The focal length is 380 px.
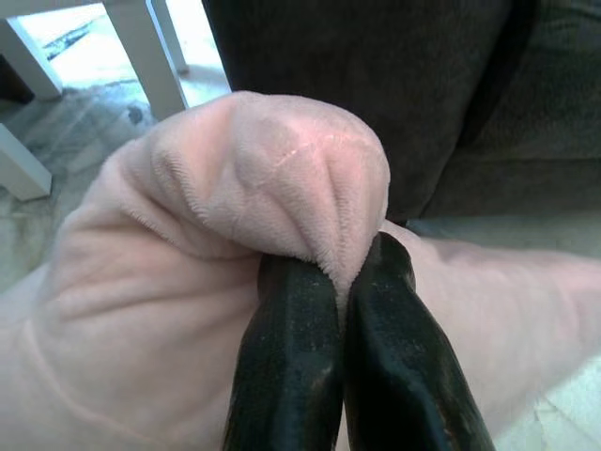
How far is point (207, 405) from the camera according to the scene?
0.107 m

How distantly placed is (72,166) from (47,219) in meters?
0.127

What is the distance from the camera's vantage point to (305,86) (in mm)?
301

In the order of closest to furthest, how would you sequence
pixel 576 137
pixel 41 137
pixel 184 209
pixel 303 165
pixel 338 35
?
pixel 303 165
pixel 184 209
pixel 338 35
pixel 576 137
pixel 41 137

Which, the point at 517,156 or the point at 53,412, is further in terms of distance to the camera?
the point at 517,156

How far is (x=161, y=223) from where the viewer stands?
0.100 m

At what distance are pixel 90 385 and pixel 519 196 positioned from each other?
1.653 feet

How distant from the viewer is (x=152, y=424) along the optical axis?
0.353 ft

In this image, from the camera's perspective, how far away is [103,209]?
10.3 cm

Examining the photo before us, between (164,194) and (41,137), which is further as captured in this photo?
(41,137)

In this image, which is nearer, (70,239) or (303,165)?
(303,165)

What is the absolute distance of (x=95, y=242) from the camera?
10.5cm

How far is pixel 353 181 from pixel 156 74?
0.565m

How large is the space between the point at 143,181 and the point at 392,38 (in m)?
0.229

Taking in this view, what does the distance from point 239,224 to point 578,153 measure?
1.348 feet

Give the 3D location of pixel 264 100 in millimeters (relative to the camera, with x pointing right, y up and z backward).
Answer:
(-9, 29, -90)

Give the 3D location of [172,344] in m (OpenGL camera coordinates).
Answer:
(-0.036, -0.034, -0.106)

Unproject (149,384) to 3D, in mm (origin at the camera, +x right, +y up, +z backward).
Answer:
(-43, -46, -107)

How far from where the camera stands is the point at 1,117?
837 millimetres

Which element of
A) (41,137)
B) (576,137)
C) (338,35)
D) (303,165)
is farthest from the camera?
(41,137)

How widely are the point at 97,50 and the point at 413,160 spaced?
0.908 metres

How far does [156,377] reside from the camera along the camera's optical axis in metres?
0.107

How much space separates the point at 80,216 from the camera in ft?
0.349
